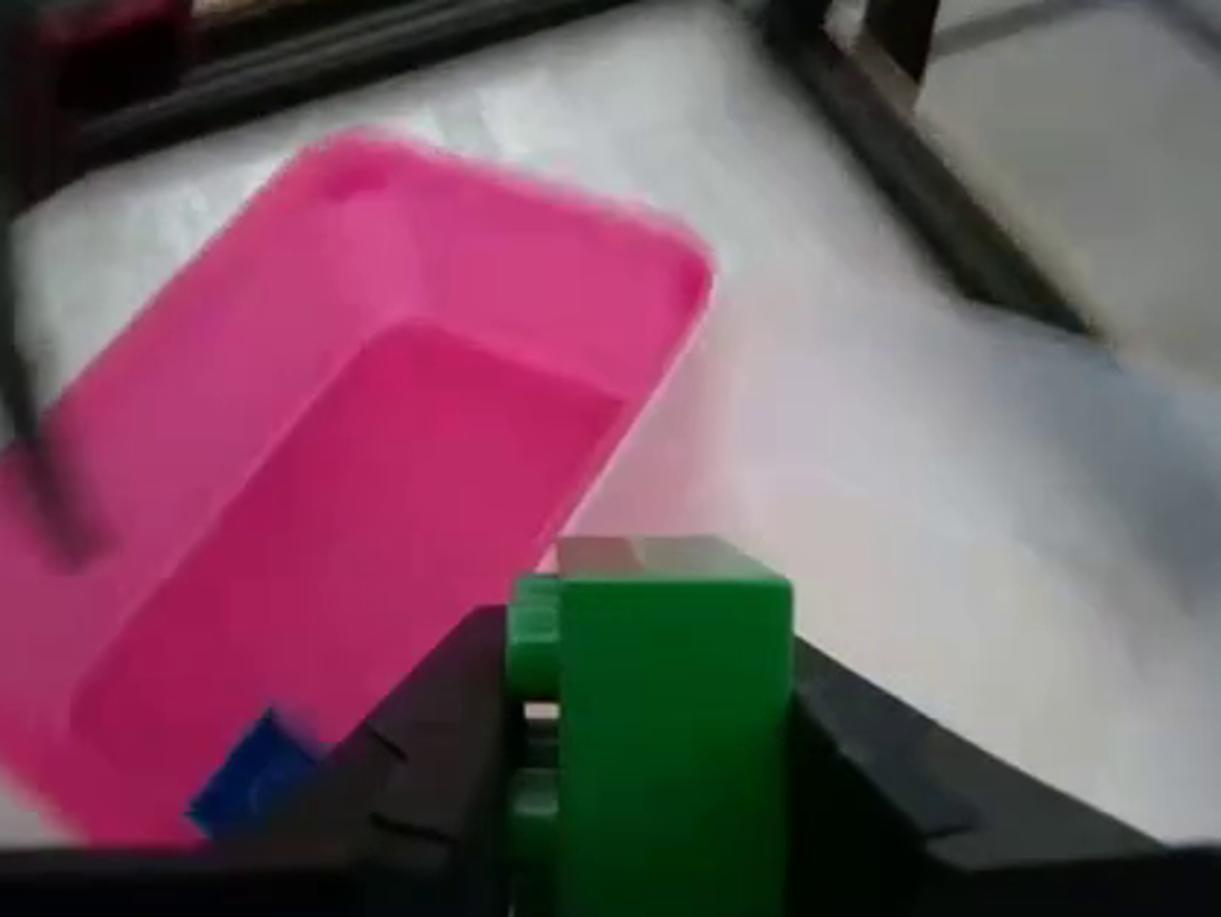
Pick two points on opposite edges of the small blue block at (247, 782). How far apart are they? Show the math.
Real span ≈ 2.9 cm
Opposite edges: (201, 829), (294, 736)
Apparent span = √((294 − 201)² + (829 − 736)²) = 132 px
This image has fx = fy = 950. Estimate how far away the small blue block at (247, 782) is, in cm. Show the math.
Depth = focal length × real span ÷ apparent span = 950 × 2.9 ÷ 132 = 20.9 cm
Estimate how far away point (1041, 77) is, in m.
1.64
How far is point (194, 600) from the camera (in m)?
0.28
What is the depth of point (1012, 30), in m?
1.72
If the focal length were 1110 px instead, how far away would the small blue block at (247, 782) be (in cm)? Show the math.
Depth = focal length × real span ÷ apparent span = 1110 × 2.9 ÷ 132 = 24.4 cm
